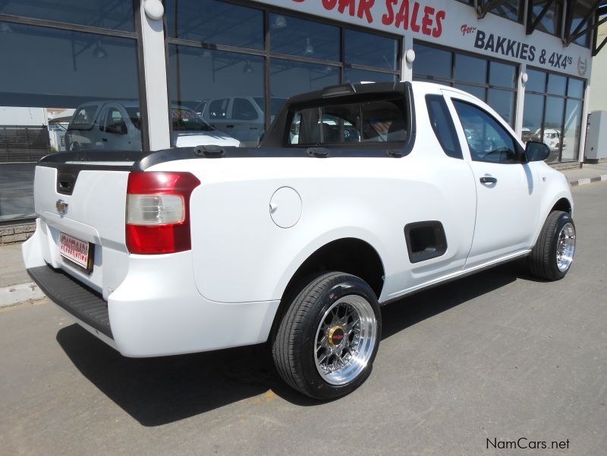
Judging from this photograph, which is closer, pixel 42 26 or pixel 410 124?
pixel 410 124

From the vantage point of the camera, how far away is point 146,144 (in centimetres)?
703

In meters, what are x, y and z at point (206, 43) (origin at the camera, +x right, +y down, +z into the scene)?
(-1.61, -3.06, 7.61)

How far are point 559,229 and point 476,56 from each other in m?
10.3

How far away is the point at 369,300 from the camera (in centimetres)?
264

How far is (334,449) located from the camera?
2123 millimetres

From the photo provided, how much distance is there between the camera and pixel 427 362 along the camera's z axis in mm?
2945

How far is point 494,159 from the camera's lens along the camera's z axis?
3814 millimetres

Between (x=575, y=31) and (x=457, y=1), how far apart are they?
746cm

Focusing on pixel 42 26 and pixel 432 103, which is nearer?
pixel 432 103

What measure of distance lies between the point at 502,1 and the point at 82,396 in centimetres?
1360

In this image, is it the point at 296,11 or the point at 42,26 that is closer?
the point at 42,26

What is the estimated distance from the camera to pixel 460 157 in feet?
11.0

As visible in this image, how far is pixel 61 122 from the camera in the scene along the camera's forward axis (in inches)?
268

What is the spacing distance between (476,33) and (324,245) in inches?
485

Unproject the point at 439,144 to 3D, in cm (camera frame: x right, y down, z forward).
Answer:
(96, -58, 321)

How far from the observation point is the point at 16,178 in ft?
20.7

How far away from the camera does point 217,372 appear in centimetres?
290

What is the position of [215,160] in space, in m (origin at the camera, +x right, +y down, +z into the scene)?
(-0.39, -0.30, 2.04)

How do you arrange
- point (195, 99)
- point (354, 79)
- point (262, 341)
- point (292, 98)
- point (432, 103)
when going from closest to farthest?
point (262, 341), point (432, 103), point (292, 98), point (195, 99), point (354, 79)

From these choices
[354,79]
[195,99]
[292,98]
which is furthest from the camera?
[354,79]

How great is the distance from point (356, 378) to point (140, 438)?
117 cm

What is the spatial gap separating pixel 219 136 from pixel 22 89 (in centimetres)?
299
